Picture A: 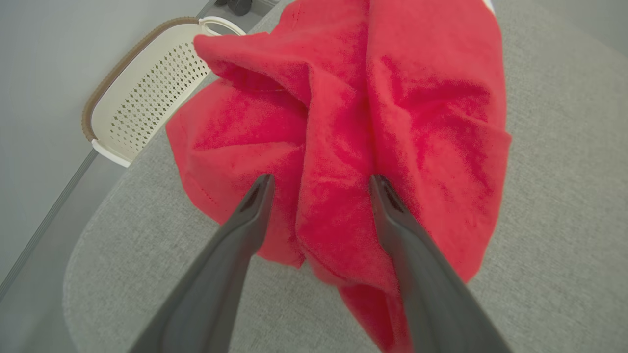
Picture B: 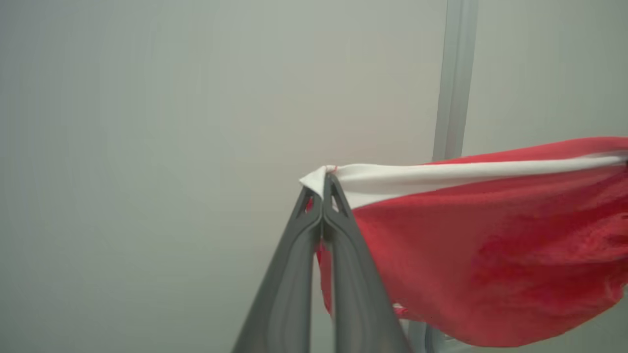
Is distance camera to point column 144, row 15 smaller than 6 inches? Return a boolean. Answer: false
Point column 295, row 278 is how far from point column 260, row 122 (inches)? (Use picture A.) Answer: 4
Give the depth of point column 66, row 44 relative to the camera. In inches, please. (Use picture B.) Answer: 10
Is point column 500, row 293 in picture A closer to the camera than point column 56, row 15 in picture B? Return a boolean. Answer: true
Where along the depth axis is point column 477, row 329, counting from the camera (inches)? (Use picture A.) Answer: 2
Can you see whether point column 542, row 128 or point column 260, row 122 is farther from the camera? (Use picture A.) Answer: point column 542, row 128
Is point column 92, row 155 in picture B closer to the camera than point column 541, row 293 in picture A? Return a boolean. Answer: false
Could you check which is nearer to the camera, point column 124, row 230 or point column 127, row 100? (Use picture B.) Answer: point column 127, row 100
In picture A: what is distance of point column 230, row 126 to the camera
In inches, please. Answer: 6
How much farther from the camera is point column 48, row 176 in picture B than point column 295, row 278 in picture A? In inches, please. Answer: 6
